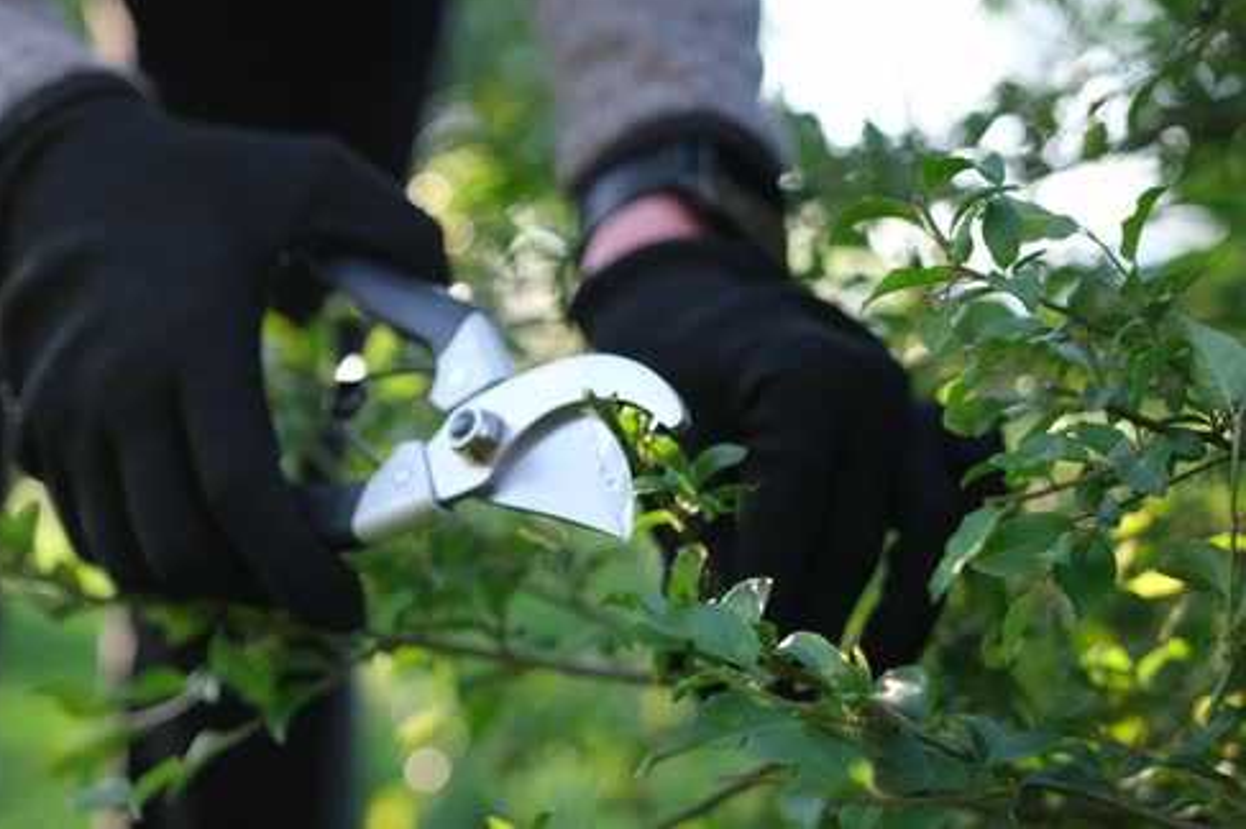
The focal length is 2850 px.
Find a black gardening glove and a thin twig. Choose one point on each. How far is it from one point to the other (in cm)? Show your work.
Black gardening glove: at (172, 333), depth ≈ 87.4 cm
Thin twig: at (515, 658), depth ≈ 92.1 cm
Offset in the image plane ≈ 14.8 cm
Depth offset = 92.1 − 87.4 = 4.7 cm
Distance = √(offset in the image plane² + depth offset²) = √(14.8² + 4.7²) = 15.5 cm
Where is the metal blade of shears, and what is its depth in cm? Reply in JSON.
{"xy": [569, 477], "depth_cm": 79.2}
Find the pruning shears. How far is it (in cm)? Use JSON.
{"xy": [489, 423], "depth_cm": 82.6}
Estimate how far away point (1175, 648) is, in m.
0.830
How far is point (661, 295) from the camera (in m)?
0.902
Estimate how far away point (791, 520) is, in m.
0.814
